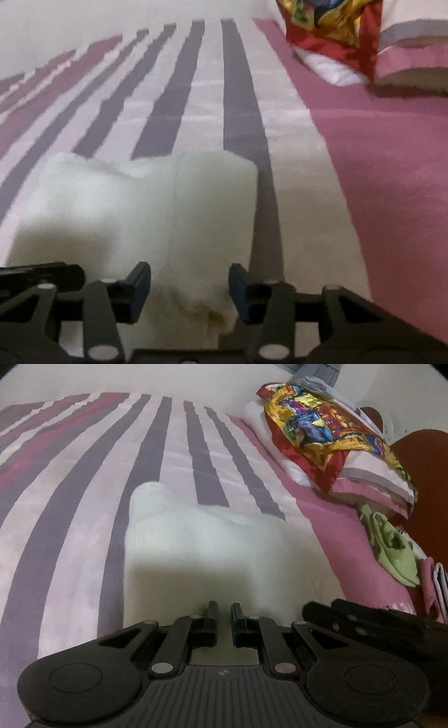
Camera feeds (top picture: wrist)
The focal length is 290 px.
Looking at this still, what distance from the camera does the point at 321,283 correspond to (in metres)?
0.185

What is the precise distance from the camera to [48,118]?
464 mm

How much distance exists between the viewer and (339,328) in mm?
63

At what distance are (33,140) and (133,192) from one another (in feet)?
1.013

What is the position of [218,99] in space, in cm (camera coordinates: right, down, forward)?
(-0.6, -12.1, 41.3)

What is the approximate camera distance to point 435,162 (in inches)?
10.84

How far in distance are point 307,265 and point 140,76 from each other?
49.7cm

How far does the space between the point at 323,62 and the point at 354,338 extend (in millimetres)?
474

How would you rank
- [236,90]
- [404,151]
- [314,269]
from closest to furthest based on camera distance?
[314,269] → [404,151] → [236,90]

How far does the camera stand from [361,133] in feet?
1.050

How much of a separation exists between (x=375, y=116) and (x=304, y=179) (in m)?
0.178

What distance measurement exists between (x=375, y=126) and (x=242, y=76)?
240mm

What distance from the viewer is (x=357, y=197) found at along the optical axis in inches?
9.61

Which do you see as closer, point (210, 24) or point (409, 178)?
point (409, 178)

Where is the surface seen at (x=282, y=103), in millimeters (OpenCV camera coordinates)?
(81, -109, 385)

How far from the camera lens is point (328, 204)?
0.240 metres

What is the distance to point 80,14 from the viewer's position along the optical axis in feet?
2.977

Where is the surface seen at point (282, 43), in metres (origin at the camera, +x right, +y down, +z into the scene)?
(0.146, -0.333, 0.631)

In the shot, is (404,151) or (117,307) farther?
(404,151)

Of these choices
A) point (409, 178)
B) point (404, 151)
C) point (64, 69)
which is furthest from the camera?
point (64, 69)

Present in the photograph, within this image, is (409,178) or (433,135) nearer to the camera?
(409,178)

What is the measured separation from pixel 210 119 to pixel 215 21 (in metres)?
0.746

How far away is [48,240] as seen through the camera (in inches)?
7.53
